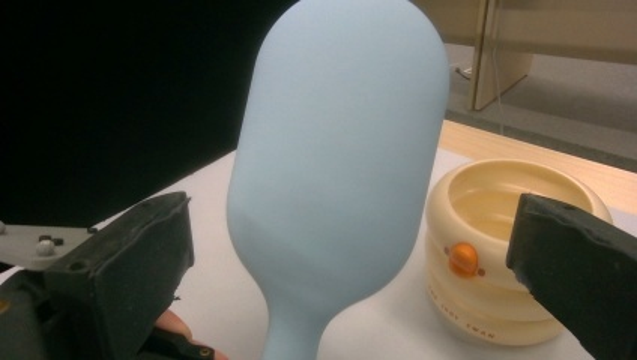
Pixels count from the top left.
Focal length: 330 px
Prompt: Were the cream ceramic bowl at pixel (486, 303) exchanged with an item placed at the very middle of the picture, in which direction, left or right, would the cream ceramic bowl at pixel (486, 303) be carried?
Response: left

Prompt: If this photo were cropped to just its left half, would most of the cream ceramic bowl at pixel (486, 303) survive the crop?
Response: no

